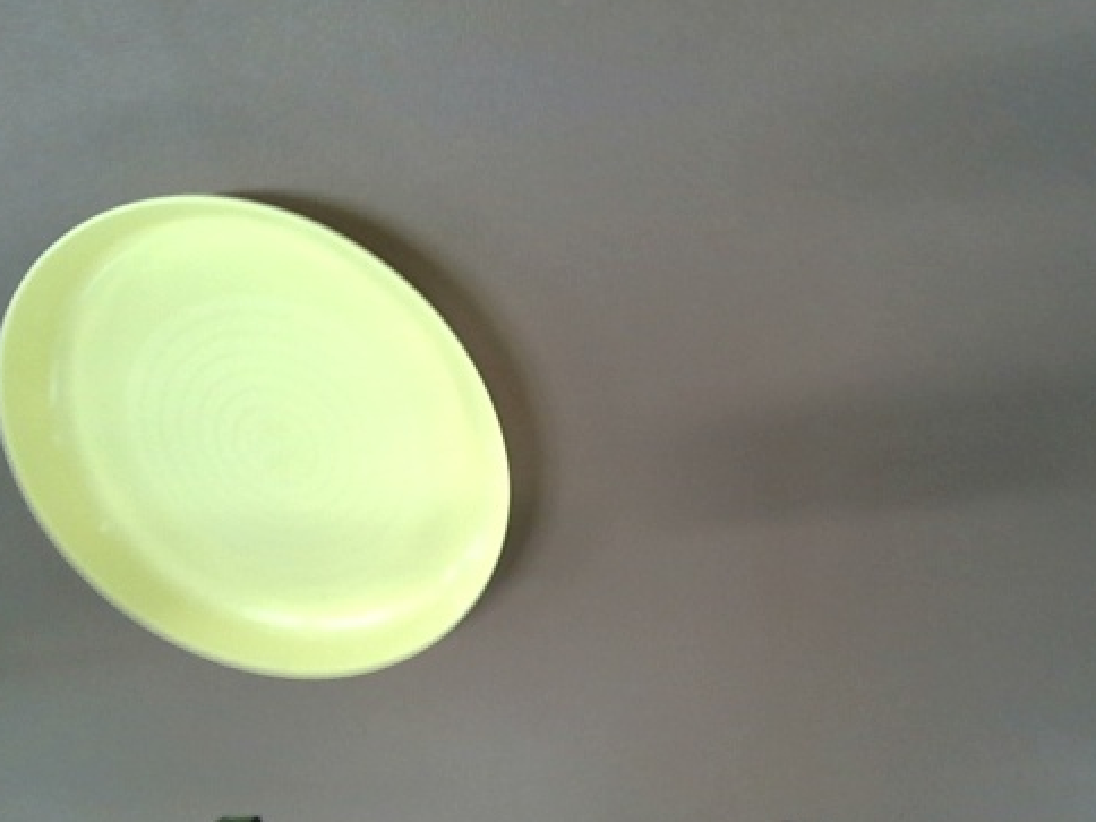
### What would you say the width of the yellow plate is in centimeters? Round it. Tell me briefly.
19 cm, roughly.

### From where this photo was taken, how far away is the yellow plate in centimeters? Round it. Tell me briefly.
32 cm.

